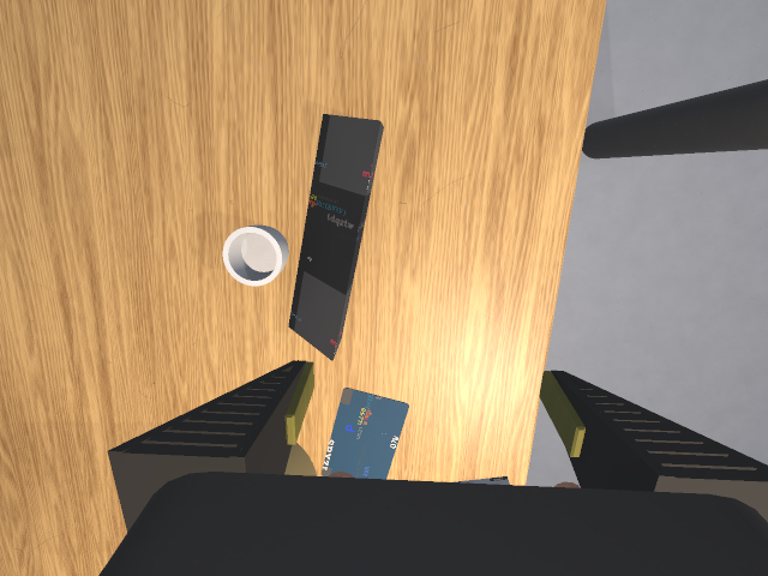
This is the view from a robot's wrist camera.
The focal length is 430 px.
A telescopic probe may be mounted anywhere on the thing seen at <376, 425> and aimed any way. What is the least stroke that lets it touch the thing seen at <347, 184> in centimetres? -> 4.1
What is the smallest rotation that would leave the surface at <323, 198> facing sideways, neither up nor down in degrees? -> 45
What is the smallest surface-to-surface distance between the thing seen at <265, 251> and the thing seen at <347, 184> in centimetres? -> 0.8
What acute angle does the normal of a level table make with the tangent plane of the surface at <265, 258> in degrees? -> 90
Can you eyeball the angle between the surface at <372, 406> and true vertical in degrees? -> 90
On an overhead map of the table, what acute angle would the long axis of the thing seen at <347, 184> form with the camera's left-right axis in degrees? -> 78
